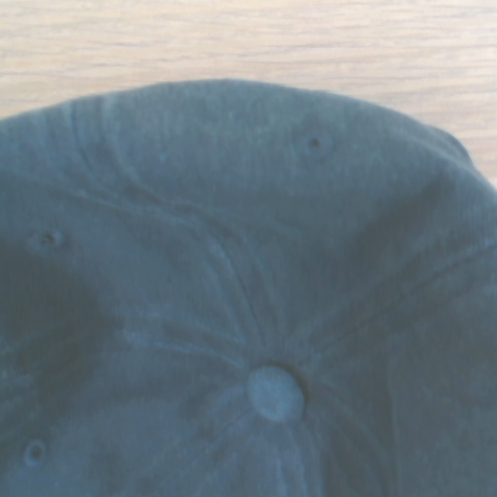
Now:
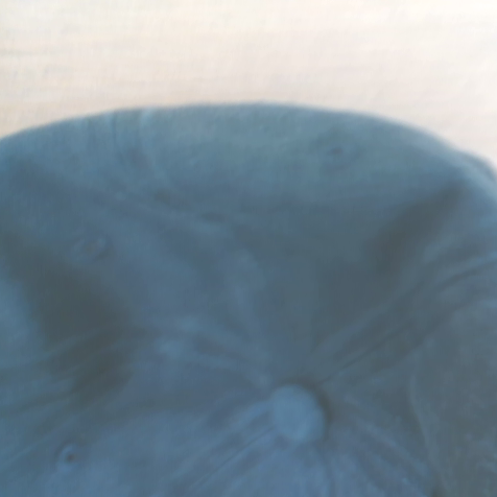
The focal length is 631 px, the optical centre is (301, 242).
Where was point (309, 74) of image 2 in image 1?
[278, 51]
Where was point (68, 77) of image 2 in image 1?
[26, 61]
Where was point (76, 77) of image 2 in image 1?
[35, 61]
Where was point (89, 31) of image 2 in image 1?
[47, 13]
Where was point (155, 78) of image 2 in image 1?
[116, 59]
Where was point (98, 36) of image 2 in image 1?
[57, 17]
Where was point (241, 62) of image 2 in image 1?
[206, 39]
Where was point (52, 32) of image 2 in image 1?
[9, 15]
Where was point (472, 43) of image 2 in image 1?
[451, 13]
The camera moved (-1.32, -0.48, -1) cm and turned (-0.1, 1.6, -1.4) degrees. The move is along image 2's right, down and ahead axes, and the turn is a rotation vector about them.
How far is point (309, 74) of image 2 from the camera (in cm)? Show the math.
In image 1: (278, 51)
Lens distortion: small
With the camera's turn undone = (278, 51) rotated by (0.1, -1.6, 1.4) degrees = (265, 49)
Disparity in x = 265 − 309 = -44 px
Pixels from centre = 265 − 301 = -36 px
Depth = (focal length × move right − pixels from centre × move ahead) ÷ disparity = (631 × (-1.32) − (-36) × (-1)) ÷ (-44) = (-832.92 − 36) ÷ (-44) = -868.92 ÷ (-44) = 19.7 cm
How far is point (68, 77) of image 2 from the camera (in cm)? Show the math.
In image 1: (26, 61)
Lens distortion: small
With the camera's turn undone = (26, 61) rotated by (0.1, -1.6, 1.4) degrees = (9, 51)
Disparity in x = 9 − 68 = -59 px
Pixels from centre = 9 − 301 = -292 px
Depth = (focal length × move right − pixels from centre × move ahead) ÷ disparity = (631 × (-1.32) − (-292) × (-1)) ÷ (-59) = (-832.92 − 292) ÷ (-59) = -1124.92 ÷ (-59) = 19.1 cm
